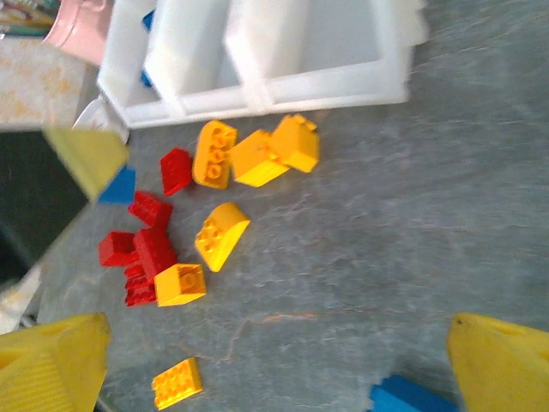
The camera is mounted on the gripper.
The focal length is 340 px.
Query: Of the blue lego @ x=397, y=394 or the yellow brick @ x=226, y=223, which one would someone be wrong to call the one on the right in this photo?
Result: the yellow brick
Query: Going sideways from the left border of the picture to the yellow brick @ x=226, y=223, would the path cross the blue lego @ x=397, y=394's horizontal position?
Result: no
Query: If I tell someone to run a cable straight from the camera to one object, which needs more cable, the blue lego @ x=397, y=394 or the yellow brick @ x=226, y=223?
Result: the yellow brick
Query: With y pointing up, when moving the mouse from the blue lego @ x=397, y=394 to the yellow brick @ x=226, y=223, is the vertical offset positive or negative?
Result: positive
